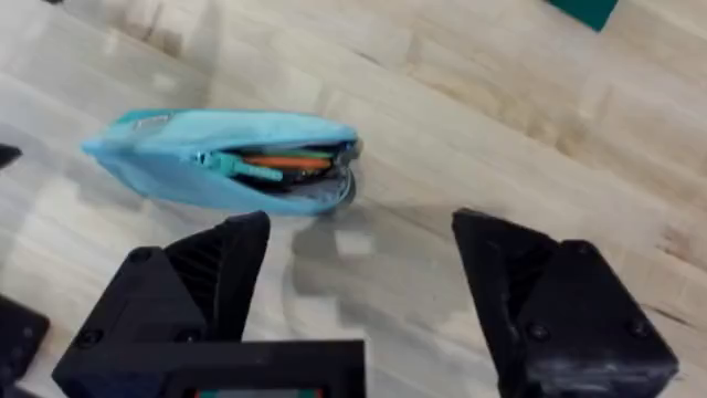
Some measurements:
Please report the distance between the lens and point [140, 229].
about 15.8 inches
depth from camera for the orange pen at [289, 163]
about 14.4 inches
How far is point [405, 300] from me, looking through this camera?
about 16.0 inches
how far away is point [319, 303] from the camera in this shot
about 15.9 inches
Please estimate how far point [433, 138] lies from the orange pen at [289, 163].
about 5.9 inches
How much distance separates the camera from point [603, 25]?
about 16.8 inches
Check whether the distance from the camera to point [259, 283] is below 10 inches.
no
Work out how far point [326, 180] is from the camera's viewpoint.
about 14.6 inches
